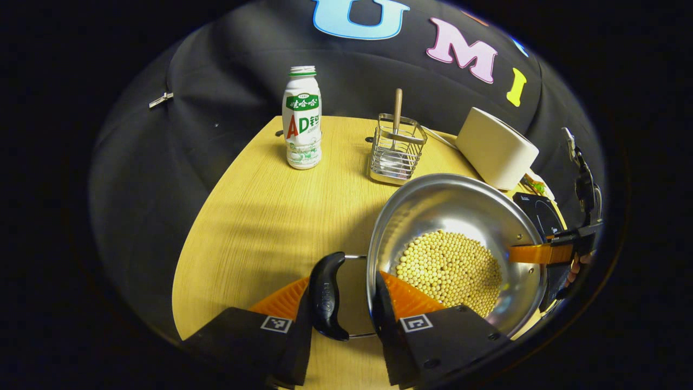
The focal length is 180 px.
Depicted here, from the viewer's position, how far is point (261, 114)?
470 mm

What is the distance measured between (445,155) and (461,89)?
0.417 metres

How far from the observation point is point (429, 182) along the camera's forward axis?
0.608ft

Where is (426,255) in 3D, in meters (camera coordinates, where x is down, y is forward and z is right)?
(0.082, 0.191, 0.104)

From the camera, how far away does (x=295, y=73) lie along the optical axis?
17.4 cm

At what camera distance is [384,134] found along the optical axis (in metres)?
0.226

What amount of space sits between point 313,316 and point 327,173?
25.0cm

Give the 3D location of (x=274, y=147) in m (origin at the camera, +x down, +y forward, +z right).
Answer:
(-0.127, 0.341, -0.154)

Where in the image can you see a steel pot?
(454, 209)

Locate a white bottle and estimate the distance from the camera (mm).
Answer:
(302, 122), 225 mm

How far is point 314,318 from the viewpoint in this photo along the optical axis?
0.279 ft

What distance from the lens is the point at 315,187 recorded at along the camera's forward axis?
0.270 metres

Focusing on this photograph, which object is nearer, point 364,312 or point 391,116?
point 364,312

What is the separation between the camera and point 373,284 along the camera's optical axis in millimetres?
111

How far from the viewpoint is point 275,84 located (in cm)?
39.7

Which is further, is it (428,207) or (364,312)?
(428,207)

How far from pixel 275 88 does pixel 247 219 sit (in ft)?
1.556

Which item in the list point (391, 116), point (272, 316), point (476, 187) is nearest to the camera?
point (272, 316)

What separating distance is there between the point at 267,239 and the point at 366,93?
0.569 metres

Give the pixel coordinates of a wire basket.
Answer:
[396,151]
